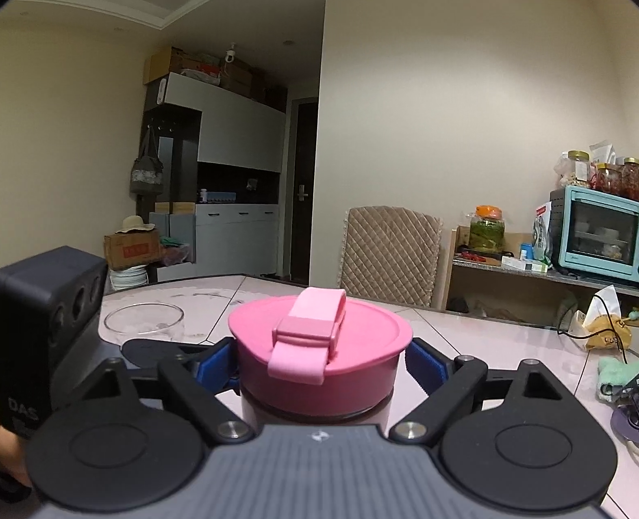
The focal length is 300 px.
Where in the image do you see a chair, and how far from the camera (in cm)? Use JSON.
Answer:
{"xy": [390, 253], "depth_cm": 122.0}

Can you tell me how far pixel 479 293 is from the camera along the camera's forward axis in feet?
3.68

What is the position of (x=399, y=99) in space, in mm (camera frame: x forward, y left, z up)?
(1241, -372, 753)

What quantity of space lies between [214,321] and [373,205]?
1.05 meters

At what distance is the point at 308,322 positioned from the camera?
0.11 metres

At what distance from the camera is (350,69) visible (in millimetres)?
1330

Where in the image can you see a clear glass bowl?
[144,320]

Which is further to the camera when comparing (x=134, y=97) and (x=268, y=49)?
(x=268, y=49)

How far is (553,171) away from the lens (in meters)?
0.94

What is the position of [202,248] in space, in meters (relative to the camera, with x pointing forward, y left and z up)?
(2.369, 0.965, 0.094)

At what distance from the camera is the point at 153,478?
0.03 m

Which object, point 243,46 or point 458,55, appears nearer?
point 458,55

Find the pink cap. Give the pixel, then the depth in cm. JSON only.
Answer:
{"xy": [320, 354], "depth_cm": 10.0}

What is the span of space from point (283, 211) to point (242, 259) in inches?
29.72

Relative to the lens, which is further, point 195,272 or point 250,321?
point 195,272

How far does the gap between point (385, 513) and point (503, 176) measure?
133.6 cm

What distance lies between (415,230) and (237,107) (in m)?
2.10

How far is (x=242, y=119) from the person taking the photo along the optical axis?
2.51 meters

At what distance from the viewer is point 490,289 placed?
1.10 m

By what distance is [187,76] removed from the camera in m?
1.87
